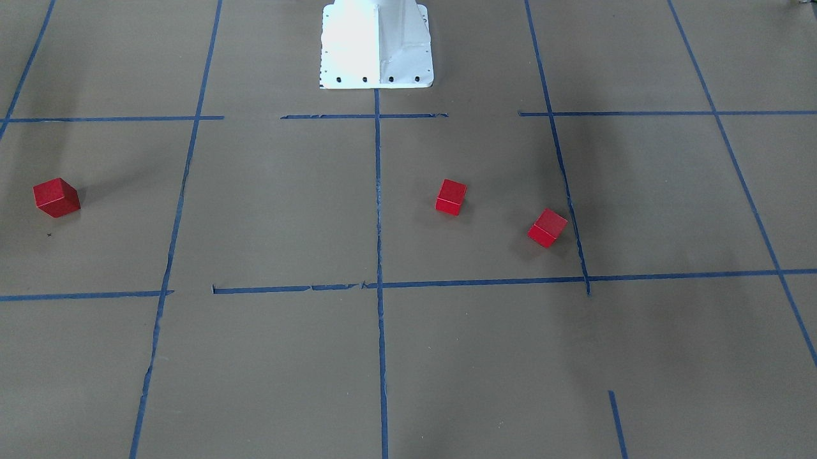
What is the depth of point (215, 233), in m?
0.86
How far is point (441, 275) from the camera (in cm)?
84.7
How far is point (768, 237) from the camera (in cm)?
91.9
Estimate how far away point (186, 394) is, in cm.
74.6
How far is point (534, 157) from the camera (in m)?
0.97
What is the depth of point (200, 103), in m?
0.99
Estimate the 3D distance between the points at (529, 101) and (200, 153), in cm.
74.4
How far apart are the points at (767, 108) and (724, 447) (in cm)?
81.0
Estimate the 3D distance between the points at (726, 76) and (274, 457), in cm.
130.6
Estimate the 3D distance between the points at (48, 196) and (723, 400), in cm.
128.1
